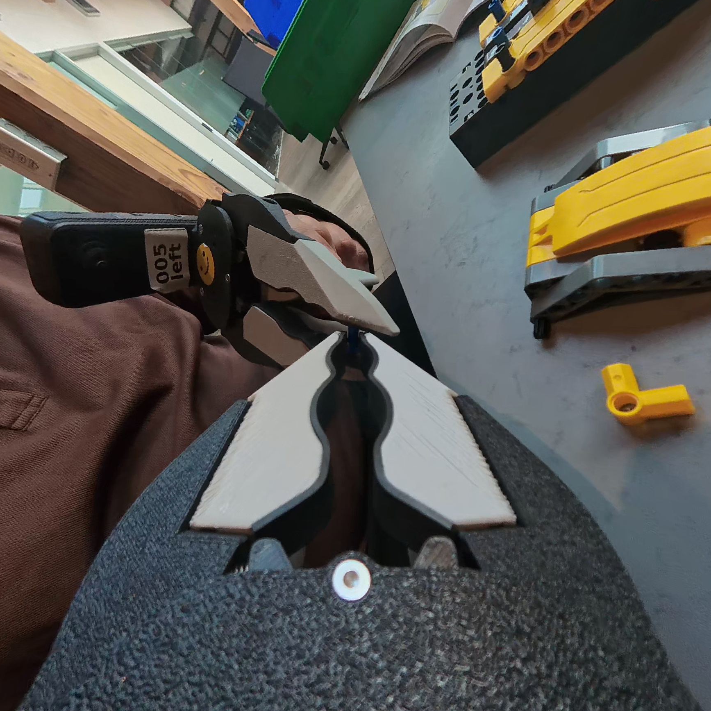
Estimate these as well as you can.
The surface at (162,519) — depth?
6.3 cm
ok so the surface at (670,551) and the surface at (145,688), which one is further away from the camera in this shot
the surface at (670,551)
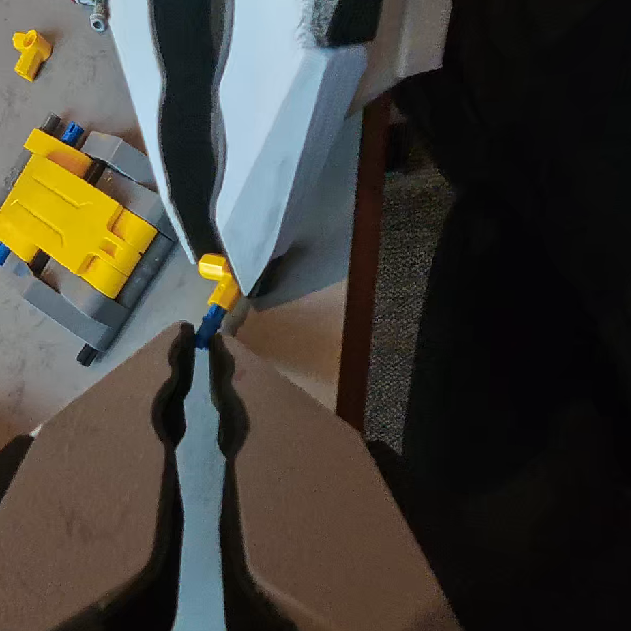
The surface at (15,302) — depth?
18.1 cm
ok so the surface at (301,164) and the surface at (68,392), which one is further away from the camera in this shot
the surface at (68,392)
